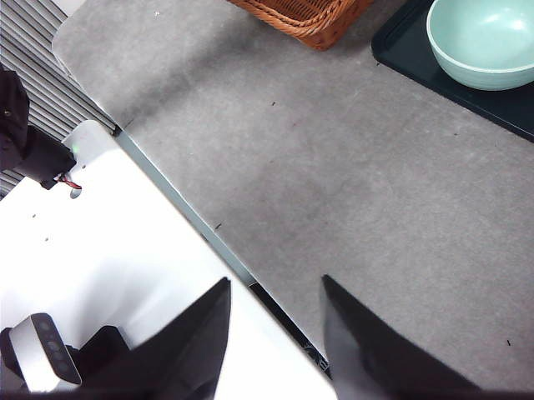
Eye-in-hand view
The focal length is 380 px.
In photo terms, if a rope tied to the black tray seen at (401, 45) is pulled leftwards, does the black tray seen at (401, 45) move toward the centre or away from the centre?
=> Toward the centre.
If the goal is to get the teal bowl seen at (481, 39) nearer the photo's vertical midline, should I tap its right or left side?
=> Right.
